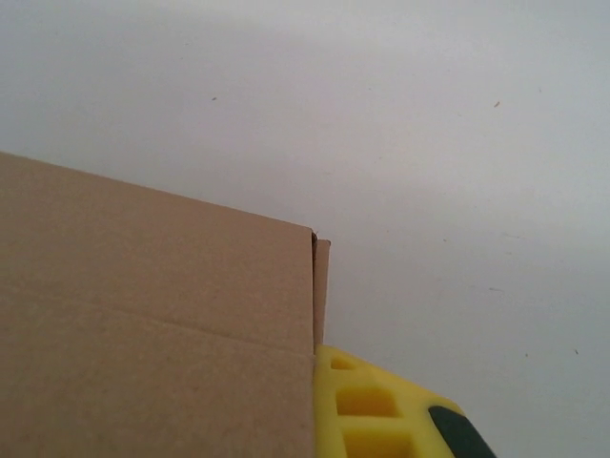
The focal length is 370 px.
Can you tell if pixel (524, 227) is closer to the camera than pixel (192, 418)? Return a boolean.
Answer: false
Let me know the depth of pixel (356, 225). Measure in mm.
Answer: 193 millimetres
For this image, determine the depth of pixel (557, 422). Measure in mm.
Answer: 174 millimetres
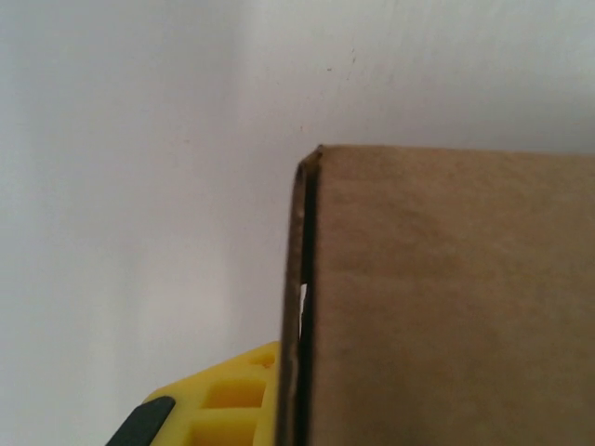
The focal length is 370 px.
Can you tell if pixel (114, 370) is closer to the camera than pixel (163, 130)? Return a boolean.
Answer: false
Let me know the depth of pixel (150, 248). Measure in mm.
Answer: 154 millimetres
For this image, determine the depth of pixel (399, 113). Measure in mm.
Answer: 108 millimetres
